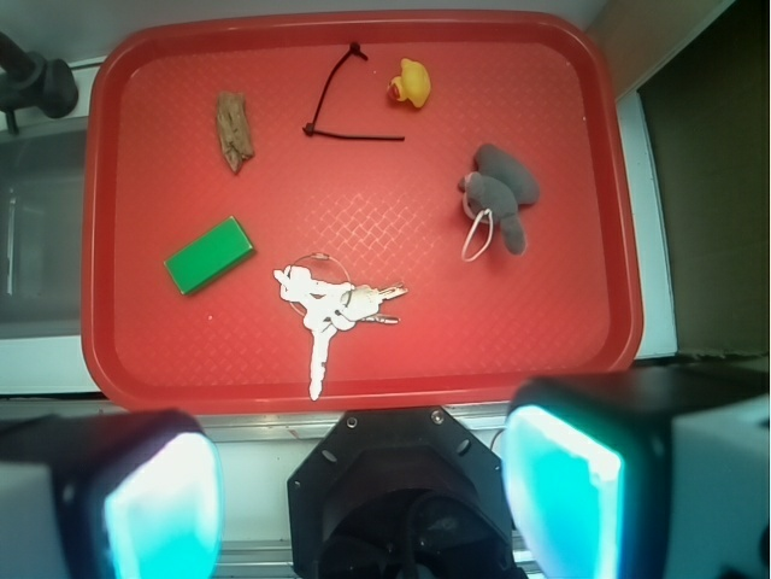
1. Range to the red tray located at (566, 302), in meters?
The camera is 0.32 m from the red tray located at (566, 302).
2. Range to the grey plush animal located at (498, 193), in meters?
The camera is 0.30 m from the grey plush animal located at (498, 193).
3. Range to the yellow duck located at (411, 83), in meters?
The camera is 0.32 m from the yellow duck located at (411, 83).
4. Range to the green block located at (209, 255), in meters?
The camera is 0.31 m from the green block located at (209, 255).
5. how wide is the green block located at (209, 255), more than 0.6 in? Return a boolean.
true
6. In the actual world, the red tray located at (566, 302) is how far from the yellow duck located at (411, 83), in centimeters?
I get 22 cm.
